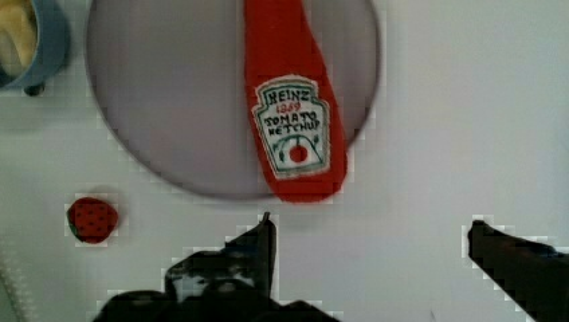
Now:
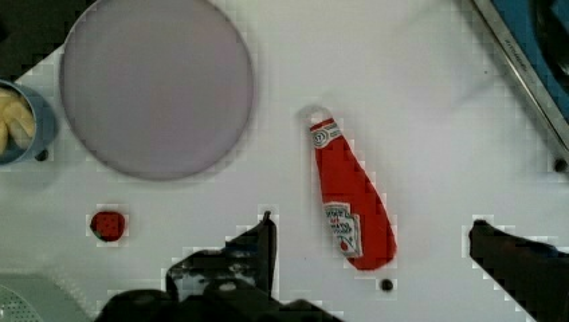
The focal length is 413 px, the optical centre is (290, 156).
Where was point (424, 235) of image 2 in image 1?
[337, 237]
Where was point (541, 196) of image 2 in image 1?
hidden
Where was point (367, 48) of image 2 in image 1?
out of view
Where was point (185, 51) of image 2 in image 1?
out of view
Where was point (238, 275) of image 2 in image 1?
on the gripper
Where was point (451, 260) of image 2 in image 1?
[362, 291]
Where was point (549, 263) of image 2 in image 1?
on the gripper
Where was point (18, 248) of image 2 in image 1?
out of view
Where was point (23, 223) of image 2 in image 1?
out of view
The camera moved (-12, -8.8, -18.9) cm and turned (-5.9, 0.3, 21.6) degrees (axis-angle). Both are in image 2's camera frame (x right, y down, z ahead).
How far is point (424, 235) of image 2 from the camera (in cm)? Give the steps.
Match in image 1: (337, 237)
Lens distortion: small
Without the rotation = (337, 237) rotated by (5.9, -0.3, -21.6) degrees = (353, 172)
Parallax in x = 353 − 424 = -71 px
Pixels from centre = 353 − 290 = 63 px
Depth = (focal length × move right − pixels from centre × move ahead) ÷ parallax = (413 × (-12) − 63 × (-18.9)) ÷ (-71) = (-4956 − (-1190.7)) ÷ (-71) = -3765.3 ÷ (-71) = 53.0 cm
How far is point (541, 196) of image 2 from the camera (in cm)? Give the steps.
Match in image 1: hidden, so can't triangulate
Depth ≈ 53.3 cm
